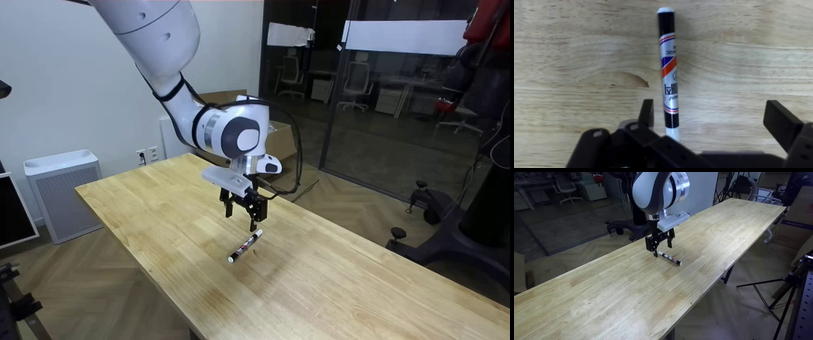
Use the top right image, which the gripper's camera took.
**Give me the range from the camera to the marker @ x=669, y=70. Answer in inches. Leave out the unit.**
8

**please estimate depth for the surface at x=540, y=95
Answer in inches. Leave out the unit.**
9

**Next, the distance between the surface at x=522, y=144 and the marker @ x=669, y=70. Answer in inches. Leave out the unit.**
8

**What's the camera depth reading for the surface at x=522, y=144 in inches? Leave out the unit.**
10

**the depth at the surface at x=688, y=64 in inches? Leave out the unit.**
8

